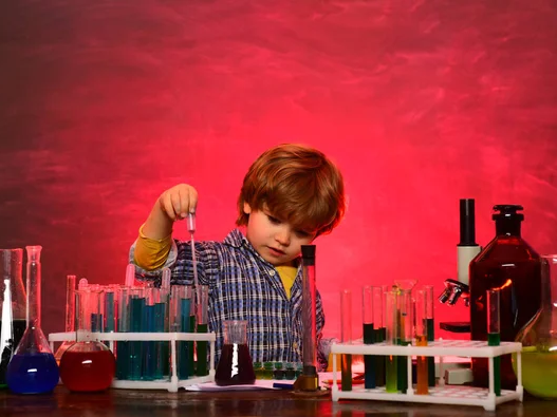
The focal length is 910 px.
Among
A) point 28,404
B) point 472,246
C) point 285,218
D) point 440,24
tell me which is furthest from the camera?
point 440,24

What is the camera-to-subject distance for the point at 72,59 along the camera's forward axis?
9.86 feet

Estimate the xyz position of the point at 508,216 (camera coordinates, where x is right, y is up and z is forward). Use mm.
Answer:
(370, -14, 1454)

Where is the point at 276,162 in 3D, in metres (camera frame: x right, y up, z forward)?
(0.00, 0.11, 2.13)

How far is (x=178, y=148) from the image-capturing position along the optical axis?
3013 mm

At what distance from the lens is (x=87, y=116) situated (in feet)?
9.83

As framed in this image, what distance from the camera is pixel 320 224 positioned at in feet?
6.78

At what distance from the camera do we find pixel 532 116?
2991 millimetres

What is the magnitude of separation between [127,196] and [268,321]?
1.03 meters

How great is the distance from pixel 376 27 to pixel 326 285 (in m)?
0.88

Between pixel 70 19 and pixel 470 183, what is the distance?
144 cm

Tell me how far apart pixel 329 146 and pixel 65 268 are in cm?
96

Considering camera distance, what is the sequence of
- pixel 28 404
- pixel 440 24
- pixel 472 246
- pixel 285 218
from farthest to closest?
pixel 440 24
pixel 285 218
pixel 472 246
pixel 28 404

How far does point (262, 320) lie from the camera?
2.14 meters

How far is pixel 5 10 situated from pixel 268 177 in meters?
1.42

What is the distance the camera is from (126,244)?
301cm

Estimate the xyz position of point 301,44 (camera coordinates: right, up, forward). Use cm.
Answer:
(8, 55, 303)

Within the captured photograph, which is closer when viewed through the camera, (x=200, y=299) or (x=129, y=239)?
(x=200, y=299)

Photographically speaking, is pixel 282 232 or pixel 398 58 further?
pixel 398 58

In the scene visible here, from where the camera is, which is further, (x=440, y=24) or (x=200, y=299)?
(x=440, y=24)

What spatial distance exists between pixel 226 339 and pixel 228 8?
5.93 feet

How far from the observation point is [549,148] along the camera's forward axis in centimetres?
298

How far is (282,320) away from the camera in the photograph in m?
2.16
